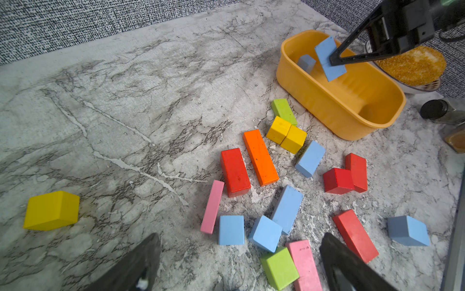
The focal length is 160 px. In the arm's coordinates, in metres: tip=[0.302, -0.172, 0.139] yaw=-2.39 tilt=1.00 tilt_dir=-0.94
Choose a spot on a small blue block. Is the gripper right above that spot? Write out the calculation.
Small blue block: at (231, 222)
Where the gripper would land: (222, 244)
Offset right in the image ≈ 0.011 m
Offset up in the image ≈ 0.020 m
Image right, in the arm's axes = (cos(yaw), sin(yaw)) = (cos(-2.39), sin(-2.39)) = (-0.731, -0.683)
Image up, in the arm's axes = (-sin(yaw), cos(yaw)) = (0.683, -0.731)
Move = offset right · image right + offset up · image up = 0.011 · (-0.731, -0.683) + 0.020 · (0.683, -0.731) = (0.006, -0.022) m
Goal = tip + move = (0.302, -0.172) + (0.006, -0.022) = (0.308, -0.194) m
Distance to move = √(0.006² + (-0.022)²) = 0.023 m
Lined up (within 0.02 m)? 0.023 ≥ 0.02, so no
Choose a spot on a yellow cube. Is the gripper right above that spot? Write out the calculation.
Yellow cube: at (52, 210)
Where the gripper would land: (222, 244)
Offset right in the image ≈ -0.178 m
Offset up in the image ≈ 0.029 m
Image right, in the arm's axes = (cos(yaw), sin(yaw)) = (cos(-2.39), sin(-2.39)) = (-0.731, -0.683)
Image up, in the arm's axes = (-sin(yaw), cos(yaw)) = (0.683, -0.731)
Move = offset right · image right + offset up · image up = -0.178 · (-0.731, -0.683) + 0.029 · (0.683, -0.731) = (0.150, 0.100) m
Goal = tip + move = (0.302, -0.172) + (0.150, 0.100) = (0.452, -0.072) m
Distance to move = √(0.150² + 0.100²) = 0.180 m
Lined up (within 0.02 m)? 0.180 ≥ 0.02, so no
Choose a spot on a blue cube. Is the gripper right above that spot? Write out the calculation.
Blue cube: at (407, 229)
Where the gripper would land: (222, 244)
Offset right in the image ≈ 0.257 m
Offset up in the image ≈ 0.016 m
Image right, in the arm's axes = (cos(yaw), sin(yaw)) = (cos(-2.39), sin(-2.39)) = (-0.731, -0.683)
Image up, in the arm's axes = (-sin(yaw), cos(yaw)) = (0.683, -0.731)
Move = offset right · image right + offset up · image up = 0.257 · (-0.731, -0.683) + 0.016 · (0.683, -0.731) = (-0.177, -0.187) m
Goal = tip + move = (0.302, -0.172) + (-0.177, -0.187) = (0.125, -0.359) m
Distance to move = √((-0.177)² + (-0.187)²) = 0.257 m
Lined up (within 0.02 m)? 0.257 ≥ 0.02, so no
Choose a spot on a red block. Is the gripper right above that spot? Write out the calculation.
Red block: at (359, 243)
Where the gripper would land: (222, 244)
Offset right in the image ≈ 0.187 m
Offset up in the image ≈ 0.001 m
Image right, in the arm's axes = (cos(yaw), sin(yaw)) = (cos(-2.39), sin(-2.39)) = (-0.731, -0.683)
Image up, in the arm's axes = (-sin(yaw), cos(yaw)) = (0.683, -0.731)
Move = offset right · image right + offset up · image up = 0.187 · (-0.731, -0.683) + 0.001 · (0.683, -0.731) = (-0.136, -0.128) m
Goal = tip + move = (0.302, -0.172) + (-0.136, -0.128) = (0.166, -0.300) m
Distance to move = √((-0.136)² + (-0.128)²) = 0.187 m
Lined up (within 0.02 m)? 0.187 ≥ 0.02, so no
